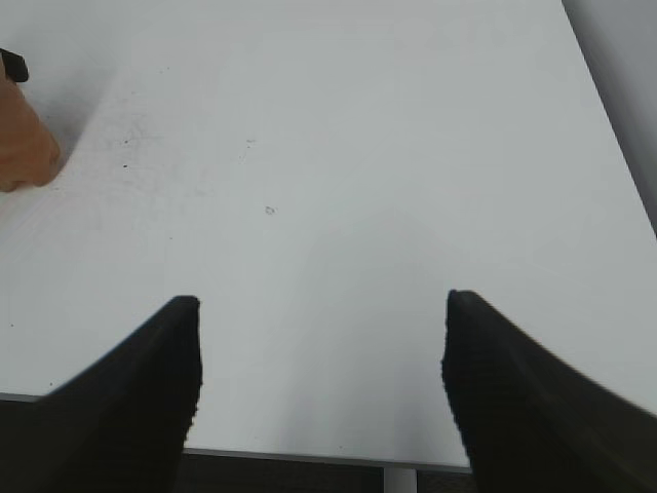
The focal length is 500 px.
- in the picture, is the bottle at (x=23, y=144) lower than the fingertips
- No.
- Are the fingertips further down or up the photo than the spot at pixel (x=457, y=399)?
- Up.
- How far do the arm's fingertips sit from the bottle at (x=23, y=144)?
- 36.3 centimeters.
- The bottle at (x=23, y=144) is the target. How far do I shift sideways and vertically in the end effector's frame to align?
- Left 22.4 centimeters / down 2.8 centimeters.
